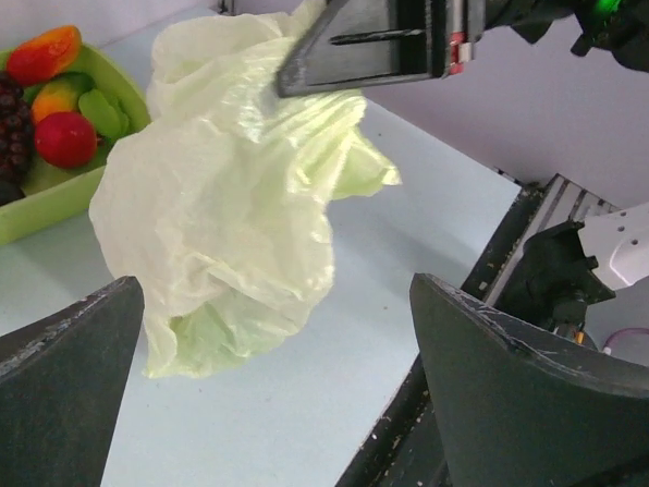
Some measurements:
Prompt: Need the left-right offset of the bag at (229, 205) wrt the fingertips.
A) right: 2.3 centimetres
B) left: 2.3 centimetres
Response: B)

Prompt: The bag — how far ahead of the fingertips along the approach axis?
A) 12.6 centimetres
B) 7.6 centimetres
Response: B)

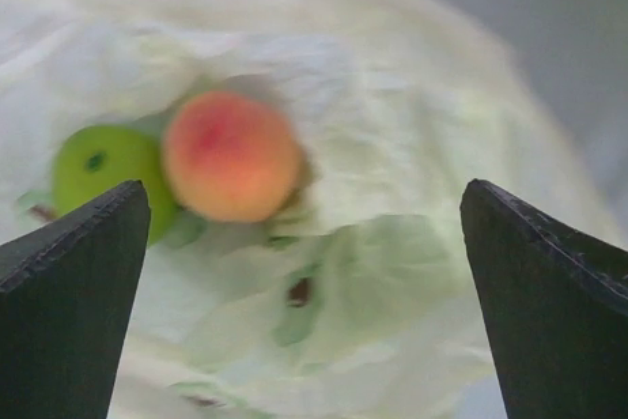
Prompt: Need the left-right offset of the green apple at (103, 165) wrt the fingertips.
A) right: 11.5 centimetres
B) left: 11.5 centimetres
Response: B)

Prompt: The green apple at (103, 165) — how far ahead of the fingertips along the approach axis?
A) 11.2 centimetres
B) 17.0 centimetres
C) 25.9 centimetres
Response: A)

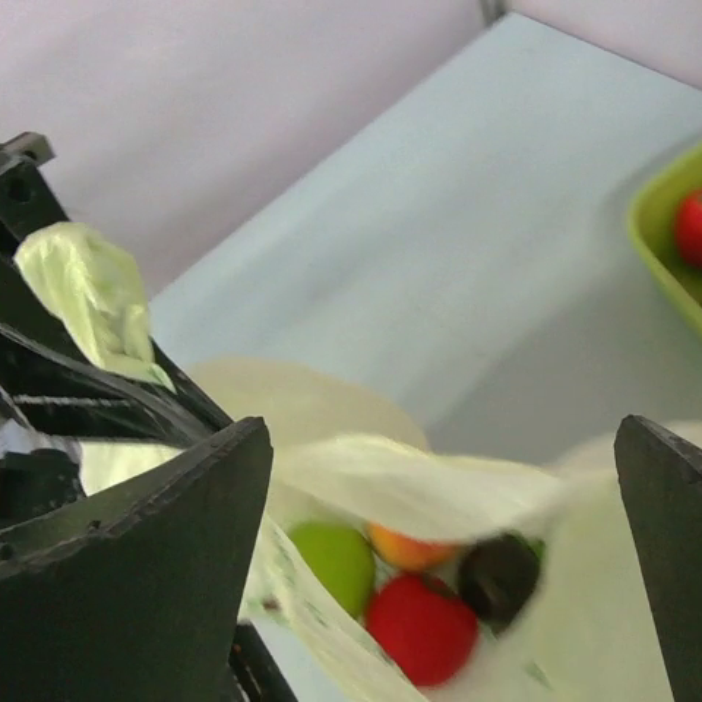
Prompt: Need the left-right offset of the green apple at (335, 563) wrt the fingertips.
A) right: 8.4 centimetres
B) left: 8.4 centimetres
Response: B)

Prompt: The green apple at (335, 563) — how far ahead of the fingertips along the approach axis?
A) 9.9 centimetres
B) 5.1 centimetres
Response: A)

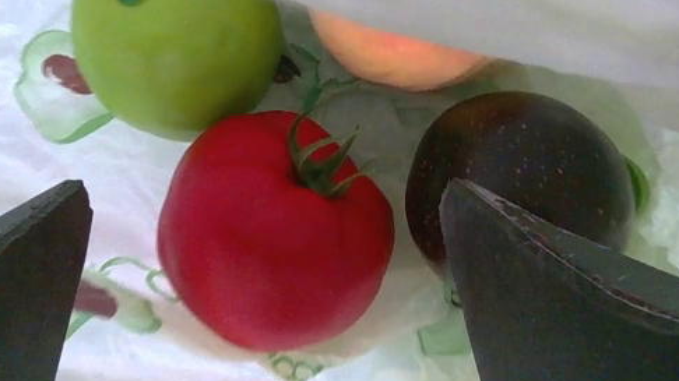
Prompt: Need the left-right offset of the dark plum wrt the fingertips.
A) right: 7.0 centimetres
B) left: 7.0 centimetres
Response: A)

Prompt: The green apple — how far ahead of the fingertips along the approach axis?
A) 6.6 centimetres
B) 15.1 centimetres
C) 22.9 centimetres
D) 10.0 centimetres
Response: A)

